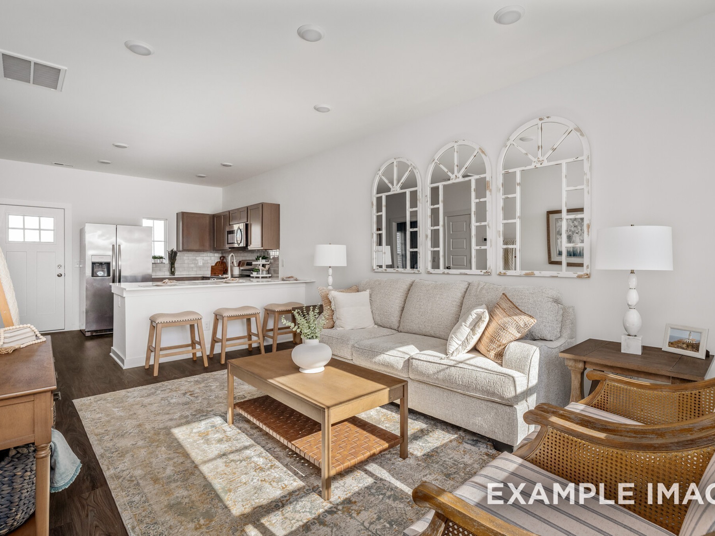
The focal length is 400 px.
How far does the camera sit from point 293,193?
6132mm

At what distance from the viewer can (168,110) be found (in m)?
4.05

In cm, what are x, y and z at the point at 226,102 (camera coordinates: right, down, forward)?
(-124, -157, 384)

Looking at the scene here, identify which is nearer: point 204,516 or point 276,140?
point 204,516

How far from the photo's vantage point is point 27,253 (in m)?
6.38

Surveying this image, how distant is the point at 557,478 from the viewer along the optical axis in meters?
1.34

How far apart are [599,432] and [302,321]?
1742 millimetres

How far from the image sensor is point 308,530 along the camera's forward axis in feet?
5.72

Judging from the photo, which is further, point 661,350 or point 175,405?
point 175,405

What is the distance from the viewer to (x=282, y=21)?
254 cm

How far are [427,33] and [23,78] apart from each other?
323cm

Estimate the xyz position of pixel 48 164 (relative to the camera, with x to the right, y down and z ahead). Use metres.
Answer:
(-4.77, -1.61, 6.38)

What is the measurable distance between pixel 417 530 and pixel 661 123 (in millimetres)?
2904

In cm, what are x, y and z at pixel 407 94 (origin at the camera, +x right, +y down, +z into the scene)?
(46, -157, 360)

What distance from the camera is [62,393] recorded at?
362 centimetres

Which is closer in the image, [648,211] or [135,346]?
[648,211]

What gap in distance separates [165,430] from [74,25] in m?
2.71

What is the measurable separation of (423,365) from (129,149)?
4918 mm

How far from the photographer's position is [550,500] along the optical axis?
3.96 ft

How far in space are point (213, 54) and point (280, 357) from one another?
226 centimetres

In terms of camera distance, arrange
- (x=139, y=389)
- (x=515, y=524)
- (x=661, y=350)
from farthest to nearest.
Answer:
(x=139, y=389), (x=661, y=350), (x=515, y=524)

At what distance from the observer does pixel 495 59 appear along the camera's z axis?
9.64ft

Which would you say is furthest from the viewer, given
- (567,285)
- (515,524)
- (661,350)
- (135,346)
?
(135,346)
